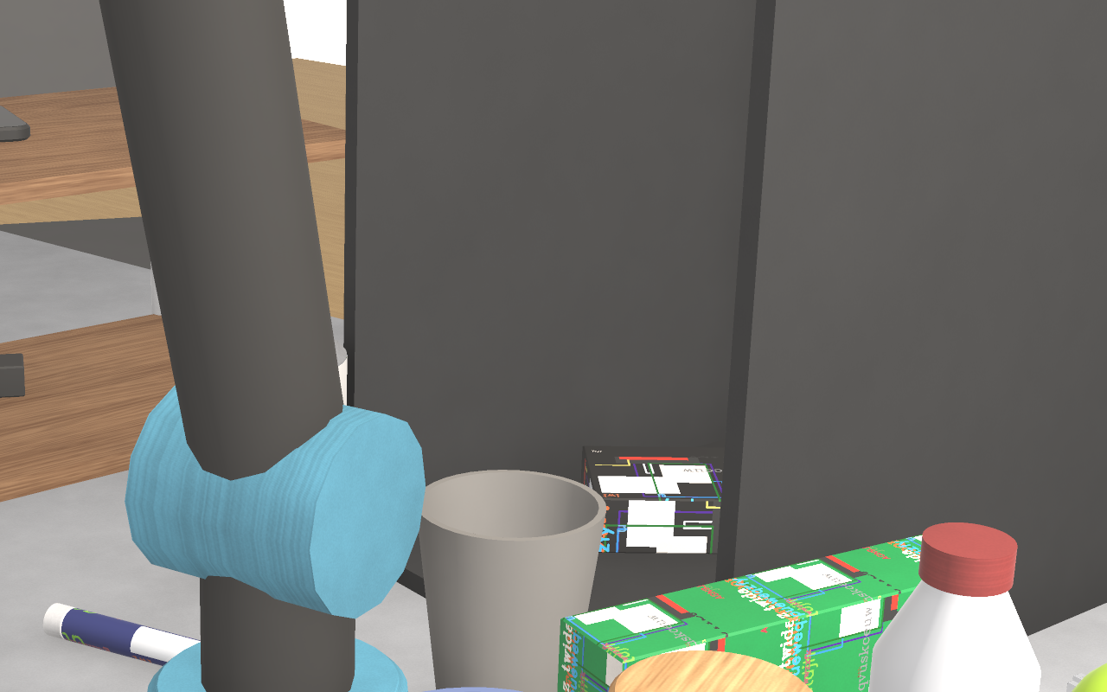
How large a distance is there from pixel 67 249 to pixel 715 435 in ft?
2.037

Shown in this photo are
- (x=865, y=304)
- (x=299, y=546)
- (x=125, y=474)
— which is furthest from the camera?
(x=125, y=474)

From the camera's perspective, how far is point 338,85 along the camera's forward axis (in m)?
6.479

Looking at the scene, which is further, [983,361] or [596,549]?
[983,361]

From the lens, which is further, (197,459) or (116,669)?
(116,669)

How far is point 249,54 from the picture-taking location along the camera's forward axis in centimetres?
60.1

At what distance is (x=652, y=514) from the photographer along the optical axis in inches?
36.12

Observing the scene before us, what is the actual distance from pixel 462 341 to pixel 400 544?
0.791 ft

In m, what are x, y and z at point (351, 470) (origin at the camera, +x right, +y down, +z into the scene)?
(-0.071, 0.044, 0.671)

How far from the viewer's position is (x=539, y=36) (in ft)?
3.029

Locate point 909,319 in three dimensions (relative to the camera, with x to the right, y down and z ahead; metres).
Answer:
(0.141, -0.010, 0.756)

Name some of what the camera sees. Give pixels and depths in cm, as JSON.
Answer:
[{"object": "box", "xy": [656, 497], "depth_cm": 91.7}]

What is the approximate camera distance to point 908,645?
2.004ft

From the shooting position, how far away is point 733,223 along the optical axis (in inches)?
41.21

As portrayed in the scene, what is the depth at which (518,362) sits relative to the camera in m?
0.967

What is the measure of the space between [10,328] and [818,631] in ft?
2.463

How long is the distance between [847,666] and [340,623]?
0.612 feet

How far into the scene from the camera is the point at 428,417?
937mm
